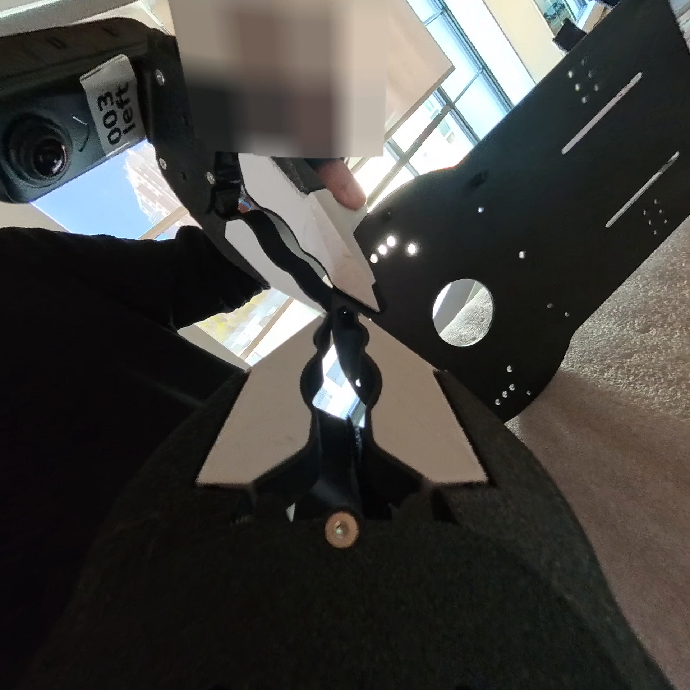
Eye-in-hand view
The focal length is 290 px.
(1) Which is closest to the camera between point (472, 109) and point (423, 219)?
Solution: Point (423, 219) is closer to the camera.
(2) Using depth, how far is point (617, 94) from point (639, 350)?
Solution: Roughly 14.8 cm in a straight line.
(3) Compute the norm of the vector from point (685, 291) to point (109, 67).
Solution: roughly 31.0 cm
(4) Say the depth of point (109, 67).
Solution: Depth: 12.6 cm.
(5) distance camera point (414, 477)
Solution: The depth is 6.4 cm.
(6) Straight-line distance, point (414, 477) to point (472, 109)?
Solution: They're about 469.5 cm apart.
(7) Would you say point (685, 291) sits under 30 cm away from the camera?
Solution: Yep
